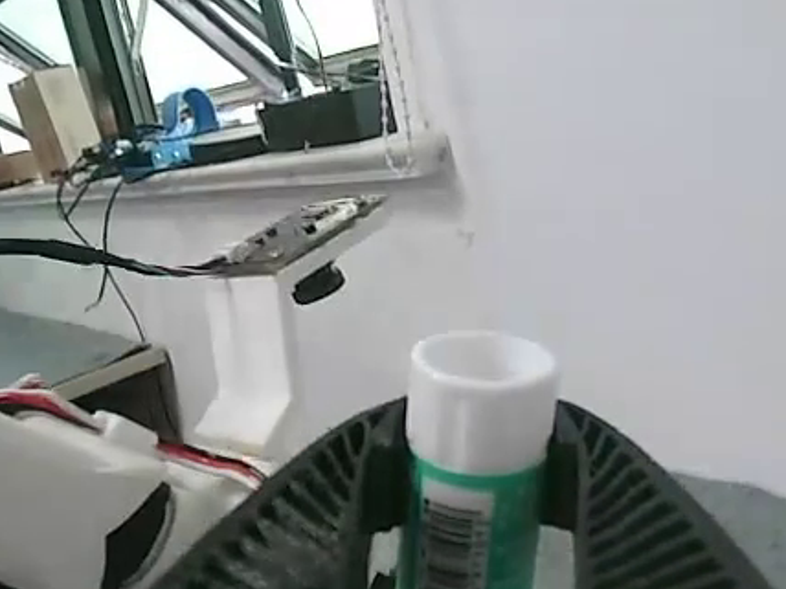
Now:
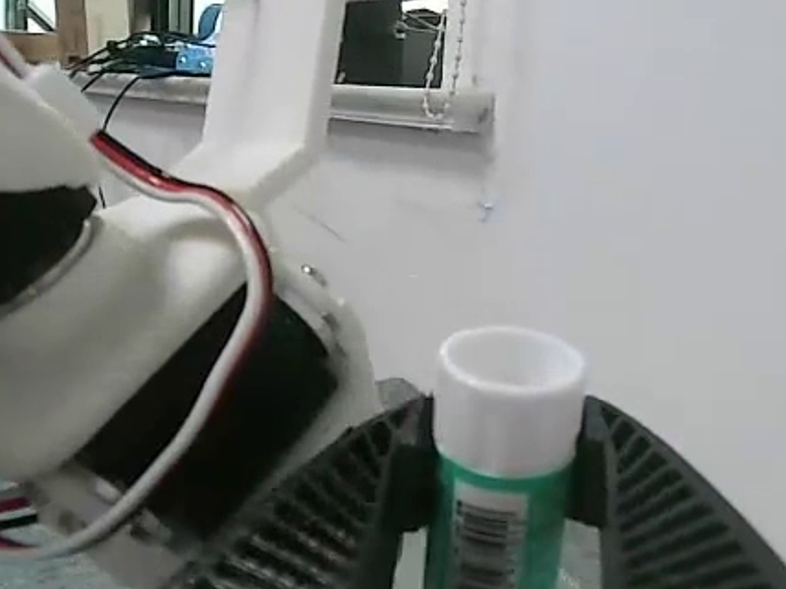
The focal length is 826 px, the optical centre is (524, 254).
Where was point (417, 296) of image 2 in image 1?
[429, 324]
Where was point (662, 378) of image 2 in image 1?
[658, 353]
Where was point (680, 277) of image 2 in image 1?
[650, 263]
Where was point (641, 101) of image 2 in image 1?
[575, 116]
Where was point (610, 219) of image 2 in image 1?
[577, 224]
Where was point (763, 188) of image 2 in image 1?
[697, 172]
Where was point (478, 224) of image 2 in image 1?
[464, 251]
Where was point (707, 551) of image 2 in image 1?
on the gripper
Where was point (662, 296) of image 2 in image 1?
[638, 282]
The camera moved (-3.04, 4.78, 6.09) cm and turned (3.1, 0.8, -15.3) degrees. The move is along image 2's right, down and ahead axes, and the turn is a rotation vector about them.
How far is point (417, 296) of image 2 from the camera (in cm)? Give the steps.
Match in image 1: (429, 324)
Lens distortion: small
Corrected for the turn = (429, 324) rotated by (-3.1, -0.8, 15.3) degrees = (396, 340)
Parallax in y = 340 − 296 = 44 px
Pixels from centre = 340 − 254 = 86 px
Depth = (focal length × move down − pixels from centre × move ahead) / parallax = (826 × 4.78 − 86 × 6.09) / 44 = (3948.28 − 523.74) / 44 = 3424.54 / 44 = 77.8 cm
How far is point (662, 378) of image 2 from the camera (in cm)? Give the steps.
Match in image 1: (658, 353)
Lens distortion: small
Corrected for the turn = (658, 353) rotated by (-3.1, -0.8, 15.3) degrees = (610, 429)
Parallax in x = 610 − 662 = -52 px
Pixels from centre = 610 − 524 = 86 px
Depth = (focal length × move right − pixels from centre × move ahead) / parallax = (826 × (-3.04) − 86 × 6.09) / (-52) = (-2511.04 − 523.74) / (-52) = -3034.78 / (-52) = 58.4 cm
